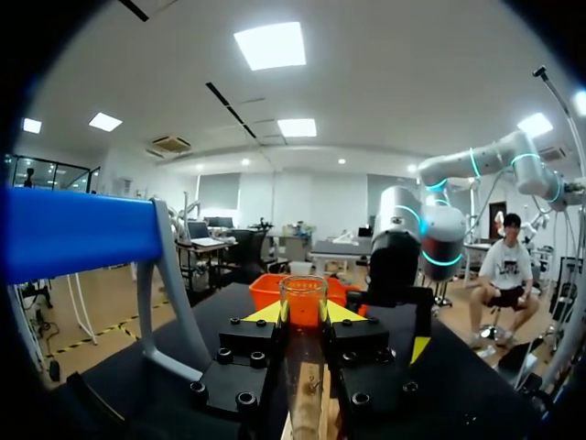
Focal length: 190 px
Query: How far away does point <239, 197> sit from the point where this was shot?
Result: 5.190 metres
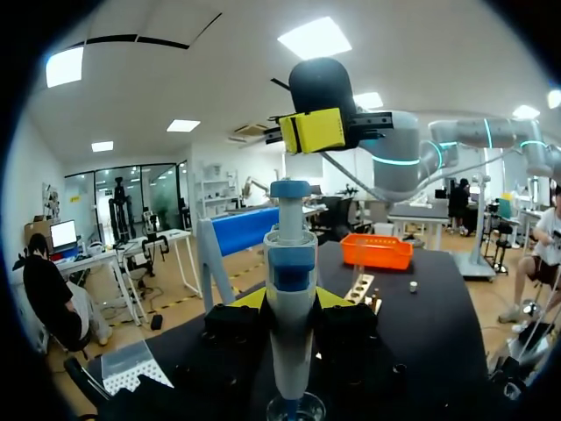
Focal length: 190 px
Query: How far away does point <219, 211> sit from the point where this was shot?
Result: 4.745 metres
